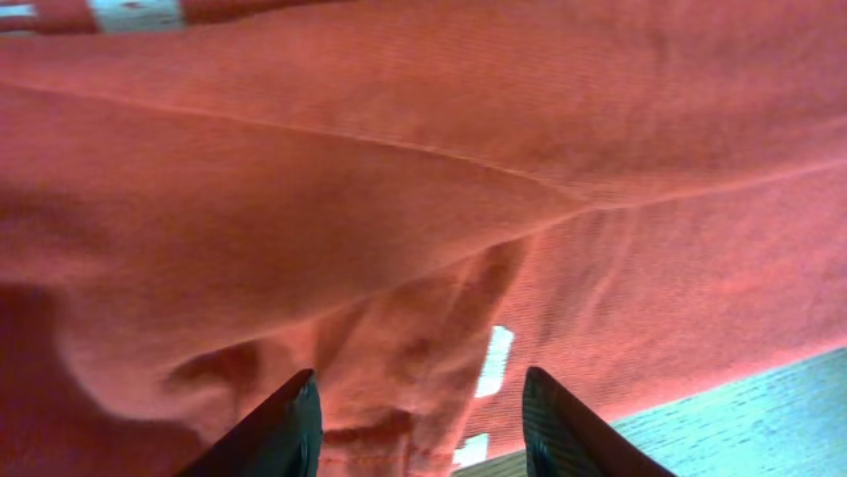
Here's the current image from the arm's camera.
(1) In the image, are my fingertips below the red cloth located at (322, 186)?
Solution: yes
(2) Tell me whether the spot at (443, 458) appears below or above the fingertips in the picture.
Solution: below
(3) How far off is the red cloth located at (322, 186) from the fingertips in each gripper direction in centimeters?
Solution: 2.3 centimetres to the left, then 4.0 centimetres up, then 2.2 centimetres forward
